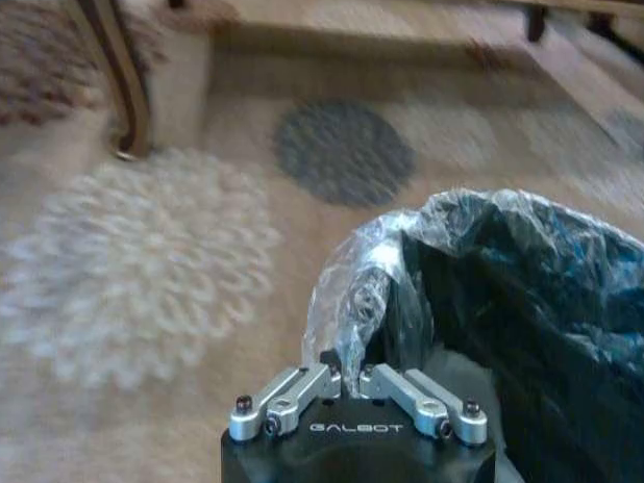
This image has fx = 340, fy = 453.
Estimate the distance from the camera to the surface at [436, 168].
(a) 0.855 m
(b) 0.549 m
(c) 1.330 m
a
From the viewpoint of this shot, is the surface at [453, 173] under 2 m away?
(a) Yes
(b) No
a
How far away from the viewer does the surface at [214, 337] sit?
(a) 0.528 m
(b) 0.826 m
a
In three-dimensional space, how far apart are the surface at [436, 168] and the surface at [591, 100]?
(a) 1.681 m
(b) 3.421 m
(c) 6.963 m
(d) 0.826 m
d
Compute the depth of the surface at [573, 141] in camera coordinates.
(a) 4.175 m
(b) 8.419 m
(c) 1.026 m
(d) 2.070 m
c
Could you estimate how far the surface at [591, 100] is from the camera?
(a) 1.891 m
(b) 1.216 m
b
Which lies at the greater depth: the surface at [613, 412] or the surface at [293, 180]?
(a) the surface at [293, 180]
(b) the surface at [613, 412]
a
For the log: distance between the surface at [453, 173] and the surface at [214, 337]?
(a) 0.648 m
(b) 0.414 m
a
